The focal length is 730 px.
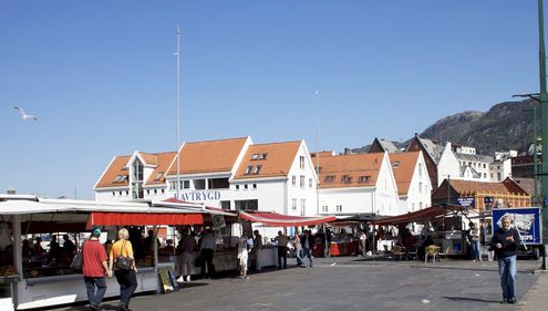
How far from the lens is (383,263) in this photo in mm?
33062

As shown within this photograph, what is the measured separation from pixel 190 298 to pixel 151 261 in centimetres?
247

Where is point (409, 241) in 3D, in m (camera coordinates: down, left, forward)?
(4.38, -6.85, 37.00)

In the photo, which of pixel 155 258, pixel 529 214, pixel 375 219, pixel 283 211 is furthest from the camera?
pixel 283 211

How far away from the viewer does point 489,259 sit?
33.2 metres

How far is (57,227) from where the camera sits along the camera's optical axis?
2619cm

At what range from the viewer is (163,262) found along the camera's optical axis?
2205 centimetres

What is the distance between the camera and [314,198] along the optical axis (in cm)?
7685

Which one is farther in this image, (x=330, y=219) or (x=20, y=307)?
(x=330, y=219)

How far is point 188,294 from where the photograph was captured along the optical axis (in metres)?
19.8

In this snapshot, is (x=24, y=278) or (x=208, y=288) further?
(x=208, y=288)

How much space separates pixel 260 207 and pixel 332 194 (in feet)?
33.5

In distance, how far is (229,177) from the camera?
74.7 metres

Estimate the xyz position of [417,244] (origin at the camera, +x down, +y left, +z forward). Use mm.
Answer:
(4290, -6970, 35340)

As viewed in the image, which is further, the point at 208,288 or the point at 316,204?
the point at 316,204

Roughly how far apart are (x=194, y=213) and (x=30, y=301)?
5.92 meters

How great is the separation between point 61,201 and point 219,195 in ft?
188

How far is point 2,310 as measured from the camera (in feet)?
50.8

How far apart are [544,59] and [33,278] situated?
1745cm

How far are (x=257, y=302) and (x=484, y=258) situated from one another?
68.0 ft

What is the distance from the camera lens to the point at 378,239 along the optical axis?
48.4 m

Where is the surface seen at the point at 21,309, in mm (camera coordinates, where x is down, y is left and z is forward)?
(3411, 5591, 16344)

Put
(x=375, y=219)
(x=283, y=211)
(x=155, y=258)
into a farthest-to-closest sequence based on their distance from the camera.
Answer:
(x=283, y=211)
(x=375, y=219)
(x=155, y=258)
